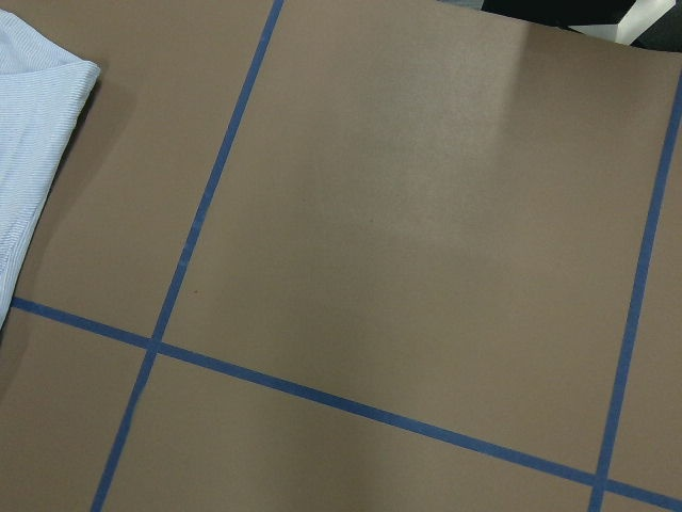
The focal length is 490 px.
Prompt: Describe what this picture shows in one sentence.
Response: A flat brown surface crossed by dark blue lines, with part of a pale ribbed fabric at the left edge and a black and white object at the top right.

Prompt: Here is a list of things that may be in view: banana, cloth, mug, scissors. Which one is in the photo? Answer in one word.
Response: Cloth

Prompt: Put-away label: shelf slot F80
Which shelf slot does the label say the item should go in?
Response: The item should go in shelf slot F80.

Prompt: If you measured straight from the point at <37, 128> to the point at <59, 101> with a ruler, what would you get? Answer in m. Reply in plain English.
Response: The segment joining the point at <37, 128> and the point at <59, 101> has a length of 0.034 m.

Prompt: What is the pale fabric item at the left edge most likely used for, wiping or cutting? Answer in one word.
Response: Wiping

